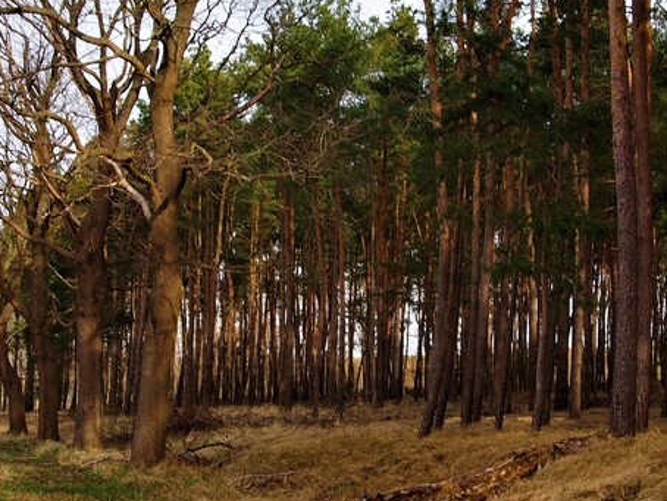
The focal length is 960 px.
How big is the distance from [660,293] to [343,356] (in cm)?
1335

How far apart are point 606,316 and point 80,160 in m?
22.6

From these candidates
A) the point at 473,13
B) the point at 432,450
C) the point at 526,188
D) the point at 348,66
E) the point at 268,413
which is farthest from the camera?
the point at 268,413

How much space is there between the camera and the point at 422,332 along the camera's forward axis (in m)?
37.8

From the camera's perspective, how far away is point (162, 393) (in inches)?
715

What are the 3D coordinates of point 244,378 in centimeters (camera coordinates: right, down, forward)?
(-421, 610, 4607)

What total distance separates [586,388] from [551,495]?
20.4 metres

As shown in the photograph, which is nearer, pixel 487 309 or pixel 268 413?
pixel 487 309

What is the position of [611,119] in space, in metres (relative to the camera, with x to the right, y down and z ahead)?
(4.92, -2.31, 16.64)

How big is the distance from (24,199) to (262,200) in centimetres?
1505

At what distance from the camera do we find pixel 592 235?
18.3 metres

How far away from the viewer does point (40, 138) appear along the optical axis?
61.4 feet

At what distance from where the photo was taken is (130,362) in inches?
1626

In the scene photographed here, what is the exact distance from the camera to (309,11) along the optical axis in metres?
24.8

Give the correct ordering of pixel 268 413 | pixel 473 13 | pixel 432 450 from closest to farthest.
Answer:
pixel 432 450, pixel 473 13, pixel 268 413

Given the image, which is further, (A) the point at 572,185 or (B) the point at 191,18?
(A) the point at 572,185

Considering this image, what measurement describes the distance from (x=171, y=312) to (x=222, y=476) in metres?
3.34

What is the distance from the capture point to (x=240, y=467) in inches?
674

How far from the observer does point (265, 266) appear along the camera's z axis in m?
42.8

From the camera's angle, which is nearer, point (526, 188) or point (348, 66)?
point (526, 188)

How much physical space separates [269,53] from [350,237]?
25078 mm

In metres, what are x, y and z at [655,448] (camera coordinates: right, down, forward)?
(4.09, 2.51, 11.98)

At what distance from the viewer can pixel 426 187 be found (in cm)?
2169
